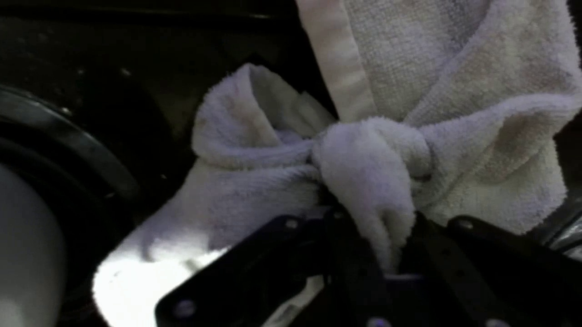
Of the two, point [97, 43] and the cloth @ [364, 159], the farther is point [97, 43].
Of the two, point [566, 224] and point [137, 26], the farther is point [566, 224].
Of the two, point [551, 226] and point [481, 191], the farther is point [551, 226].
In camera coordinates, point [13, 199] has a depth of 14.2 centimetres.
